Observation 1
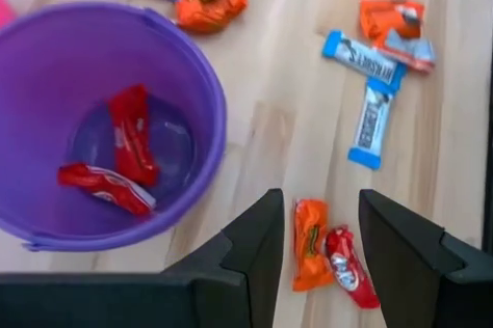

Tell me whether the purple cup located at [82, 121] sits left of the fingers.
Yes
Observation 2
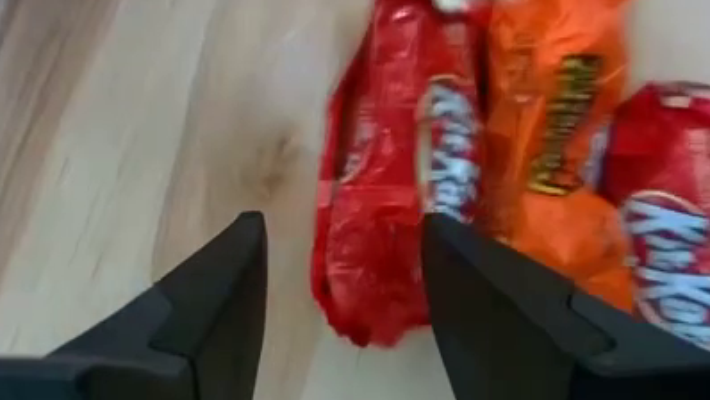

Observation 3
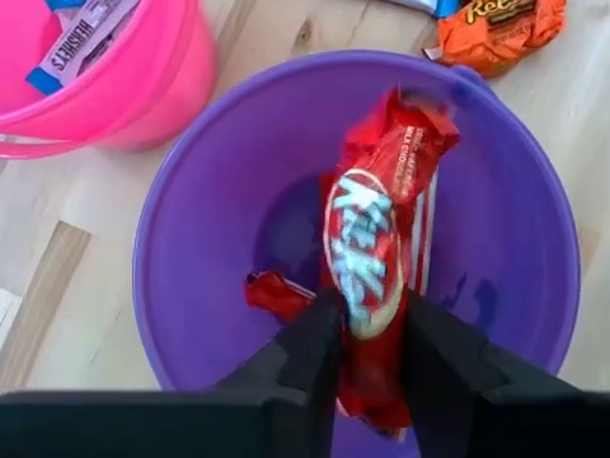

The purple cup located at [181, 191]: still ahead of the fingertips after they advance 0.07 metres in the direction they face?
No
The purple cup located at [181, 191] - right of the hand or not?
No
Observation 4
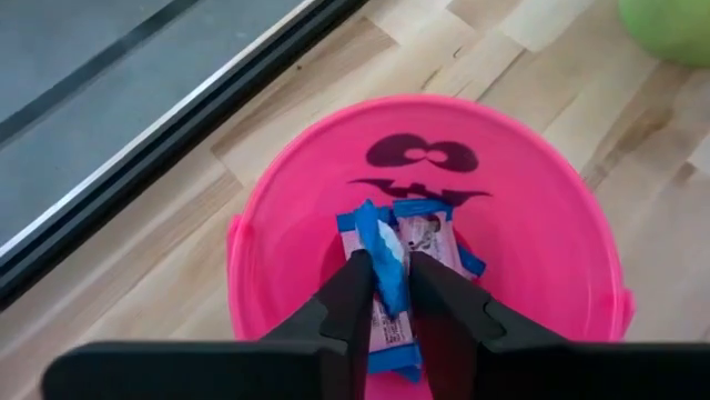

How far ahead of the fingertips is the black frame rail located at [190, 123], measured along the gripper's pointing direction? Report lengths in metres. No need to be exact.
It's 0.17 metres.
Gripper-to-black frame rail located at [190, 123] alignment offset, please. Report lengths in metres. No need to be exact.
Move 0.14 metres to the left and 0.02 metres up to align with the black frame rail located at [190, 123].
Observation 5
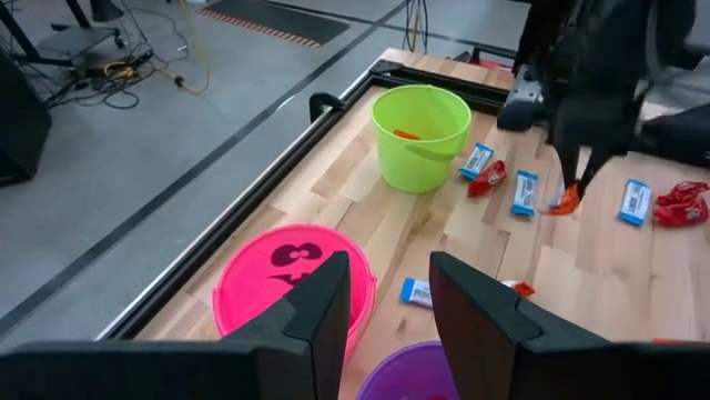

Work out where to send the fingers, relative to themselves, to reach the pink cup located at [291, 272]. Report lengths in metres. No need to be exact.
You'd move 0.09 metres to the left, 0.17 metres down and 0.28 metres forward.
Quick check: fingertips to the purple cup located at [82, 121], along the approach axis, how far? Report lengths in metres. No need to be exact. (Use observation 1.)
0.18 metres or so.
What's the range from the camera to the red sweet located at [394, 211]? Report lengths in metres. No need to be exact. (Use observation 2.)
Estimated at 0.11 metres.
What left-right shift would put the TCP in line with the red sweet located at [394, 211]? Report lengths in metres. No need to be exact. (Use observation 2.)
About 0.01 metres to the right, I think.
